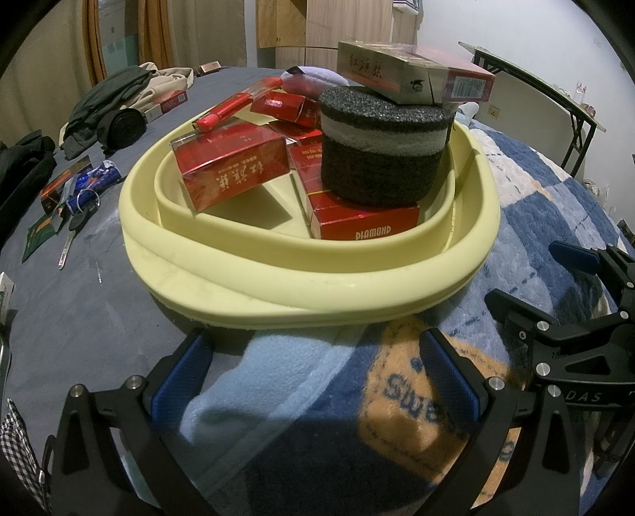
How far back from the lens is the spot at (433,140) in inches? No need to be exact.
4 inches

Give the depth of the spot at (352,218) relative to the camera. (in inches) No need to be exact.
5 inches

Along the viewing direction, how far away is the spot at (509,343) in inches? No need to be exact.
4 inches

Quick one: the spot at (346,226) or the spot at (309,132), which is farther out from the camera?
the spot at (309,132)

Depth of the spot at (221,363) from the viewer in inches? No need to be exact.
4 inches

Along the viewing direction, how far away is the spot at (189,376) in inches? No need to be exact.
3 inches

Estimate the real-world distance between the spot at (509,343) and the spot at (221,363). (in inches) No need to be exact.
6 inches

